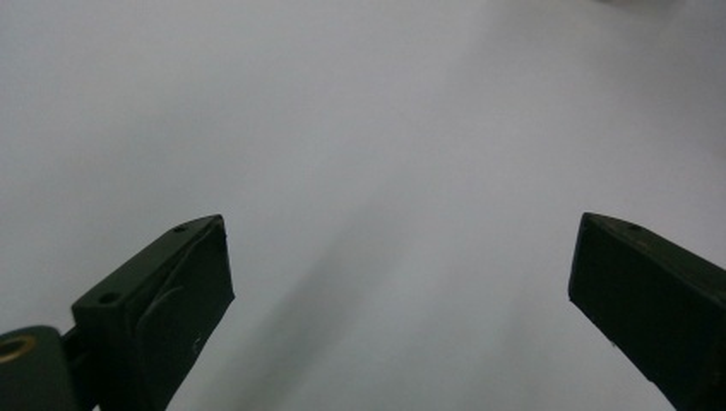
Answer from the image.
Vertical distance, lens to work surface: 15.5 centimetres.
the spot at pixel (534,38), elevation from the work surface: 0.0 centimetres.
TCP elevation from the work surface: 5.3 centimetres.
